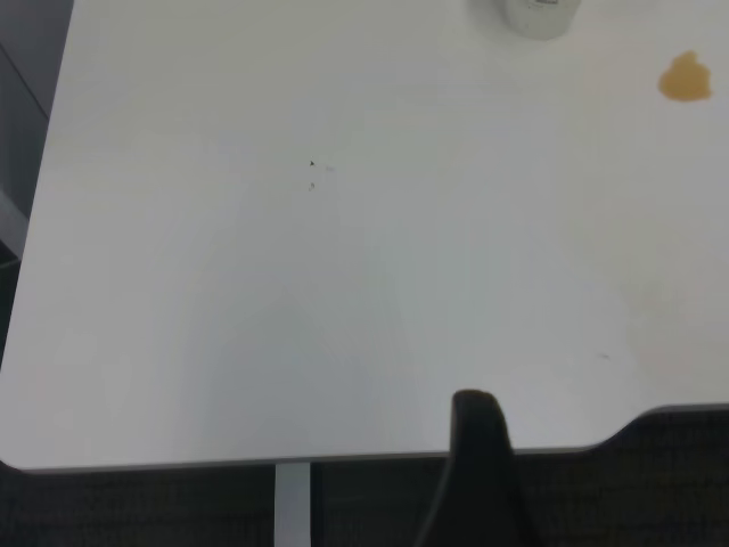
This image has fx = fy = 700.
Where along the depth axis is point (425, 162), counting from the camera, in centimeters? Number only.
55.5
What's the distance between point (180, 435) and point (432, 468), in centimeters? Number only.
79.4
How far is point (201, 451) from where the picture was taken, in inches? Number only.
18.0
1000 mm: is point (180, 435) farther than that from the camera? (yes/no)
no
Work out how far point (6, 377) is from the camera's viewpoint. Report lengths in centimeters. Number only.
48.1
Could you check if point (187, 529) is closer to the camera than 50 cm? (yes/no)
no
